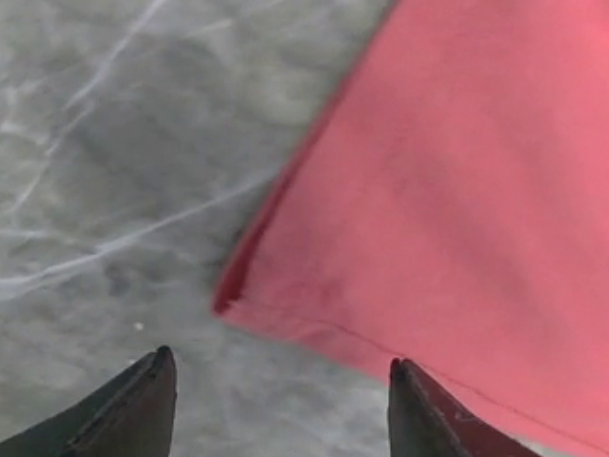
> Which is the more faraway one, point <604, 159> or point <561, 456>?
Point <561, 456>.
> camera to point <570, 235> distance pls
7.5 inches.
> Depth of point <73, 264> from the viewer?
6.1 inches.
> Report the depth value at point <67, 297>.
6.3 inches.
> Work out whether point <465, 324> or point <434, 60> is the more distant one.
Point <465, 324>.
